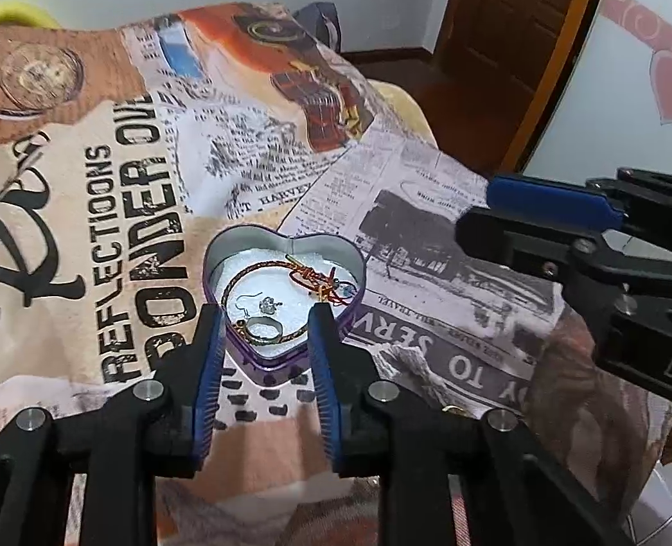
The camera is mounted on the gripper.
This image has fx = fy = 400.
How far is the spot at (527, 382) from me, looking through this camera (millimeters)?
237 millimeters.
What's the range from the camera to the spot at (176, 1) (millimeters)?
I'd say 1063 millimeters.
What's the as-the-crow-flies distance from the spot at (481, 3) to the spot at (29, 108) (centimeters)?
roughly 203.4 centimeters
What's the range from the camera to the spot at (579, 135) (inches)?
It's roughly 39.6 inches from the lens.
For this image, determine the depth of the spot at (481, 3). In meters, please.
The depth is 1.572 meters.
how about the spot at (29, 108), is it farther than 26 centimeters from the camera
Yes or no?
yes
